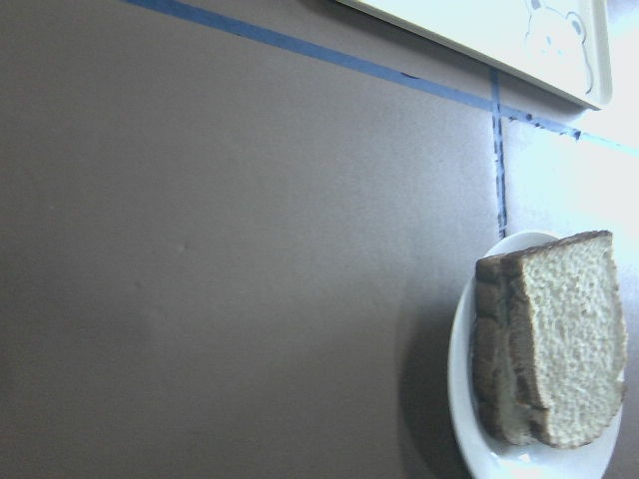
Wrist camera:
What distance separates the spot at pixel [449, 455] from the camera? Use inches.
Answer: 12.2
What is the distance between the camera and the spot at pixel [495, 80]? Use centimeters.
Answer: 39.5
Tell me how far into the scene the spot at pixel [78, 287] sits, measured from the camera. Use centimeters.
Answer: 20.9
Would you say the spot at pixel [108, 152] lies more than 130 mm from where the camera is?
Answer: yes
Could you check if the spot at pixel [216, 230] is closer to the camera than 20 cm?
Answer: no
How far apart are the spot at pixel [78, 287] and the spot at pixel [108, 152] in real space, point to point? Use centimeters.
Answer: 6.6
